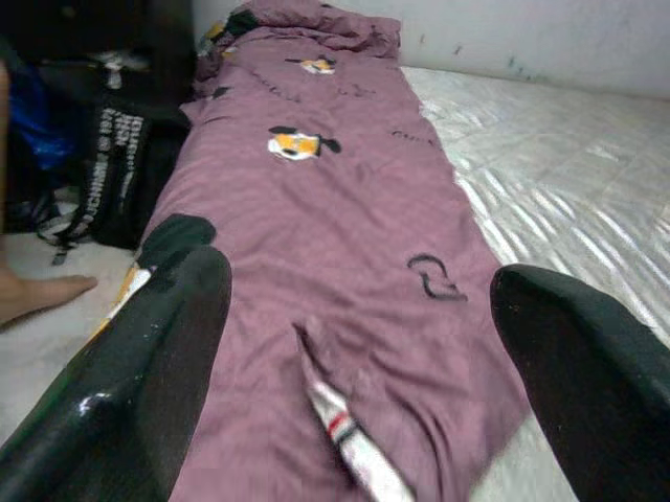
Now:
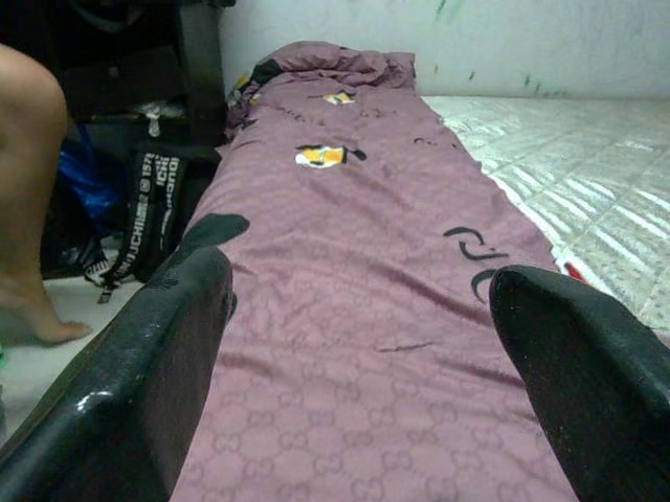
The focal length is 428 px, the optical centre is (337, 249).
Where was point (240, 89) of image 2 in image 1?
[212, 39]
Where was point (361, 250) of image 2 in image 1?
[327, 279]
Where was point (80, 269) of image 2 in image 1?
[32, 224]
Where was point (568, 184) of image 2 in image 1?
[535, 197]
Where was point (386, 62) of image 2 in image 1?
[371, 27]
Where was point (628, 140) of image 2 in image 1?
[597, 146]
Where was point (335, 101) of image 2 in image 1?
[314, 70]
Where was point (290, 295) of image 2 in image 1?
[254, 328]
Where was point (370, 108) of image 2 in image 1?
[349, 83]
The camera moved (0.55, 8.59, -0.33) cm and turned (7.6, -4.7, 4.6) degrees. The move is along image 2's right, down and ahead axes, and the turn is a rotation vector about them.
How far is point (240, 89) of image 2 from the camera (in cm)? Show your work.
In image 1: (212, 39)
Lens distortion: small
Corrected for the turn = (212, 39) rotated by (-7.6, 4.7, -4.6) degrees = (242, 117)
Parallax in y = 117 − 89 = 28 px
Pixels from centre = 117 − 249 = -132 px
Depth = (focal length × move down − pixels from centre × move ahead) ÷ parallax = (428 × 8.59 − (-132) × (-0.33)) ÷ 28 = (3676.52 − 43.56) ÷ 28 = 3632.96 ÷ 28 = 129.7 cm
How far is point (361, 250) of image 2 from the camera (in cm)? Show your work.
In image 1: (327, 279)
Lens distortion: small
Corrected for the turn = (327, 279) rotated by (-7.6, 4.7, -4.6) degrees = (367, 336)
Parallax in y = 336 − 250 = 86 px
Pixels from centre = 336 − 249 = 87 px
Depth = (focal length × move down − pixels from centre × move ahead) ÷ parallax = (428 × 8.59 − 87 × (-0.33)) ÷ 86 = (3676.52 − (-28.71)) ÷ 86 = 3705.23 ÷ 86 = 43.1 cm
